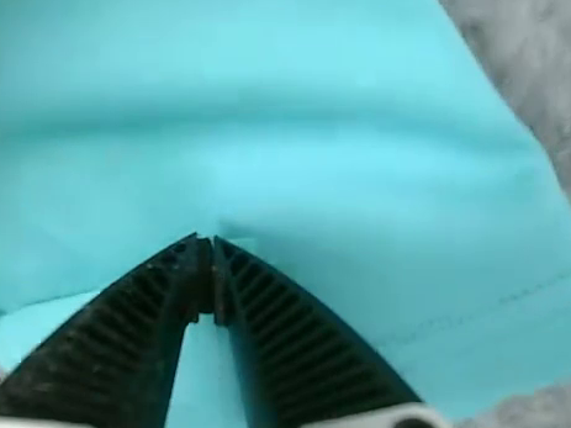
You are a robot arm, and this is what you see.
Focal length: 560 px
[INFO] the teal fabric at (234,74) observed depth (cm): 12.7
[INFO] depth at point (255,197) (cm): 13.8
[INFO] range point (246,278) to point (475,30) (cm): 7.8
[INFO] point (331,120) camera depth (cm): 13.2
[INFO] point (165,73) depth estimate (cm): 12.6
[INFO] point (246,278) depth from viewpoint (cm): 11.8
